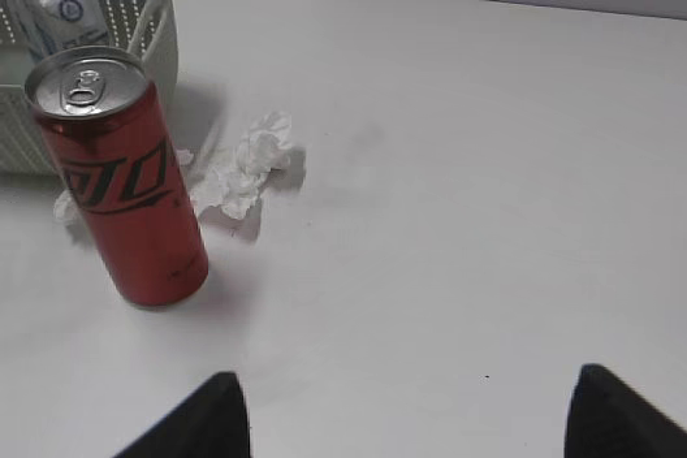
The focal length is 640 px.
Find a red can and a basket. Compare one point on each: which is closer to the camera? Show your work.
Red can: pixel (94, 103), depth ~ 28.2 cm
Basket: pixel (146, 33), depth ~ 45.2 cm
Comparison: 28.2 < 45.2
Closer: red can
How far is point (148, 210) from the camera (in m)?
0.325
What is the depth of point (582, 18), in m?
0.636
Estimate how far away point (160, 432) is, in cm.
9.5
